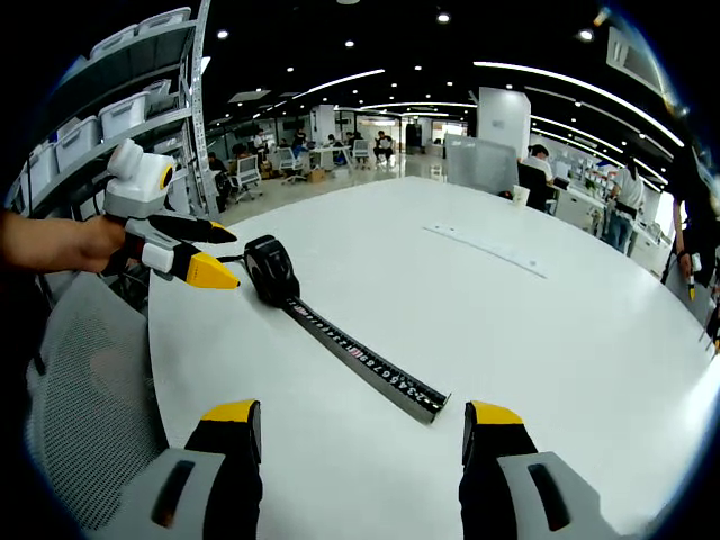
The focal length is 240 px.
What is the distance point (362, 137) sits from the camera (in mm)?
4740

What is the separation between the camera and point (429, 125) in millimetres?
4546

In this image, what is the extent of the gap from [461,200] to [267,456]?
0.834 meters

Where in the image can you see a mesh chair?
[79, 384]

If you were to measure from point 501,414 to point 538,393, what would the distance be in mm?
171

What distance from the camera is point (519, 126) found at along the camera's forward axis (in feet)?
10.457

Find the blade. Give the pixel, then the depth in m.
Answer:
[360, 358], 0.225 m

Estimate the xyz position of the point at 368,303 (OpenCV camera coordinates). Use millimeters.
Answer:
(7, 20, 308)

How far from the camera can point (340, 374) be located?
0.221 meters

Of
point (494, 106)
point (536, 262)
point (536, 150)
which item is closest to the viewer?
point (536, 262)

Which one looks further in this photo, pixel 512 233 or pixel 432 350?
pixel 512 233

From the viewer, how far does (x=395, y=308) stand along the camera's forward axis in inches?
11.71

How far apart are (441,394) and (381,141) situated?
5.646m

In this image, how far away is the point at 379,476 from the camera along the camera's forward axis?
5.48 inches

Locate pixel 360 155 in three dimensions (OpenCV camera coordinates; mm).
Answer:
(-53, -2858, 4612)

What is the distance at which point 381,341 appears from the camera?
0.255 meters

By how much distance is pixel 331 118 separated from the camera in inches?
182.44

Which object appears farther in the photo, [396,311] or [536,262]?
[536,262]

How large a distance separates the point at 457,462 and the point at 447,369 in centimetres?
9.8
